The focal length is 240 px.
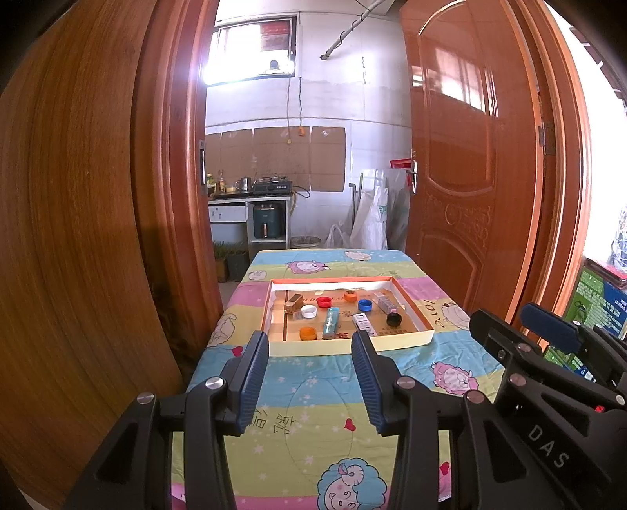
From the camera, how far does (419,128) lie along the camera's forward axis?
0.997 meters

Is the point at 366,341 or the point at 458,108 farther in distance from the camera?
the point at 458,108

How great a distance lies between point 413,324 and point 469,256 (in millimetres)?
535

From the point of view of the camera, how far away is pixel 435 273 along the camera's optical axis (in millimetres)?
1034

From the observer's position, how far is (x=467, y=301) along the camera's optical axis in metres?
0.786

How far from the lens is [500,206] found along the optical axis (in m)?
0.571

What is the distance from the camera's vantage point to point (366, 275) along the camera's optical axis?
0.668 m

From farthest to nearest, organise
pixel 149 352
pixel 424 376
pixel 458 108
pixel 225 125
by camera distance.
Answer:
pixel 225 125 > pixel 458 108 > pixel 424 376 > pixel 149 352

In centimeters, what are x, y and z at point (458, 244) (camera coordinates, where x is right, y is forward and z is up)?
(59.6, 83.9, 12.1)

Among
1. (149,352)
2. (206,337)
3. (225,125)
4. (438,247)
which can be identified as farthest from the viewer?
(225,125)

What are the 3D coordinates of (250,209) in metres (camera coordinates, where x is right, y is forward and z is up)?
(-0.499, 1.895, 0.534)

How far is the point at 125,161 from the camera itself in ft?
0.607

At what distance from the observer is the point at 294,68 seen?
5.828ft

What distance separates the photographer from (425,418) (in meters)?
0.057

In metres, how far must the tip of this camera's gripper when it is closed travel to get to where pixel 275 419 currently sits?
0.203

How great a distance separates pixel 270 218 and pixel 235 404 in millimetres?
1999

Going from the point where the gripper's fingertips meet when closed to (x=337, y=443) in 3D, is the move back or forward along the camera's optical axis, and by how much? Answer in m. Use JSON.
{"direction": "forward", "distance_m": 0.101}

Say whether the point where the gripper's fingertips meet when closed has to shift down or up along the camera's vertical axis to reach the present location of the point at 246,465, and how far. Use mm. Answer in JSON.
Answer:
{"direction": "down", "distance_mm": 176}

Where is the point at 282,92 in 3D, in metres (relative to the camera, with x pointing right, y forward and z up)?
(-0.282, 1.886, 1.803)

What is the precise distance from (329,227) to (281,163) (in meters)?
0.802

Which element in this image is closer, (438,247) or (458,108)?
(458,108)

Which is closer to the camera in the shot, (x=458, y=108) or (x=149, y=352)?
(x=149, y=352)

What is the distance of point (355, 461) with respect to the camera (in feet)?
0.675

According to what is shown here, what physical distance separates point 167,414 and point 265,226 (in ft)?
6.614

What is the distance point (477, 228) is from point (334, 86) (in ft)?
6.889

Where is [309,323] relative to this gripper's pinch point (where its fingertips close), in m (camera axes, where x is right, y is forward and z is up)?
(-0.002, 0.325, -0.059)

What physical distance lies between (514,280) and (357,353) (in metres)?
0.731
